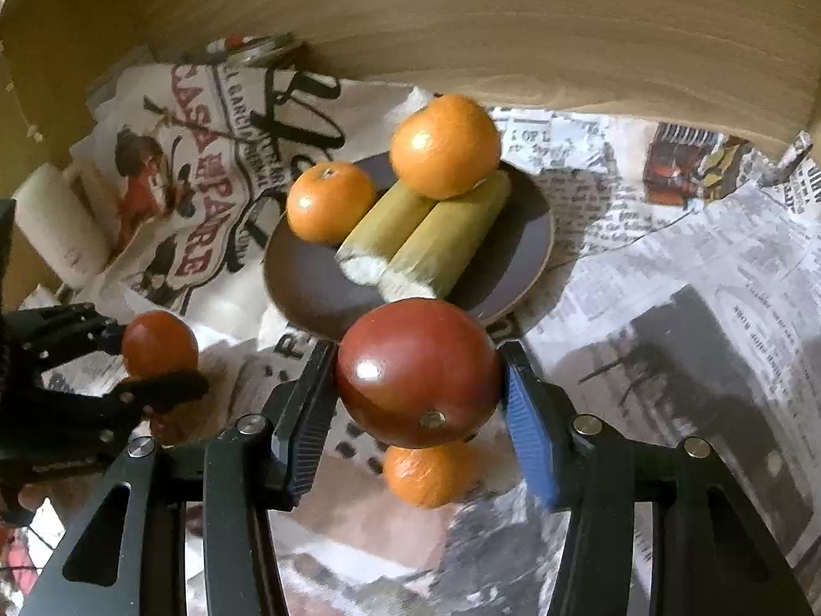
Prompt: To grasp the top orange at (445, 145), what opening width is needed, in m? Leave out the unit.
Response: 0.063

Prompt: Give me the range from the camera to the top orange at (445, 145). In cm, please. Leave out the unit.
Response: 19.8

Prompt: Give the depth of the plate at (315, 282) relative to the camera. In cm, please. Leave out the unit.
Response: 24.5

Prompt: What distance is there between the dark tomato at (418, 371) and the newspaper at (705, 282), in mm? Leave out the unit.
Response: 207

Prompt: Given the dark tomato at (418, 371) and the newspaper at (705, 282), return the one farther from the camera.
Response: newspaper

